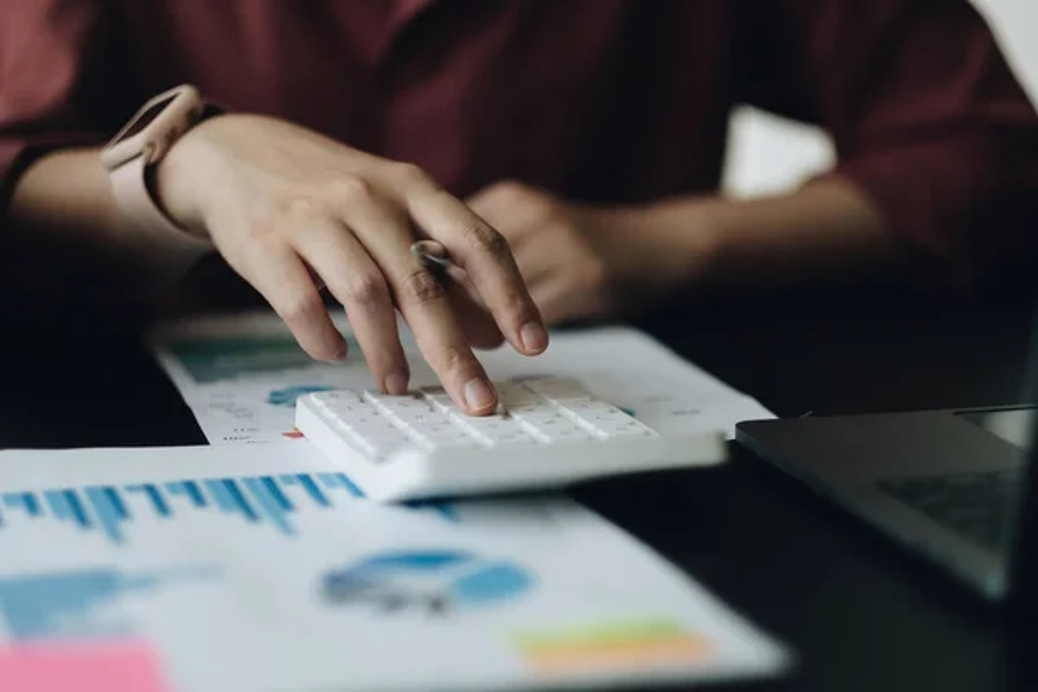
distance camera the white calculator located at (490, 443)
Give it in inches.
28.9 in
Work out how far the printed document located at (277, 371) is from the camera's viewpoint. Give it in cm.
90.5 cm
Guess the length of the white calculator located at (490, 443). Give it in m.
0.160 m
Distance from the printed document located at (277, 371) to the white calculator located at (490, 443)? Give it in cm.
19.9 cm
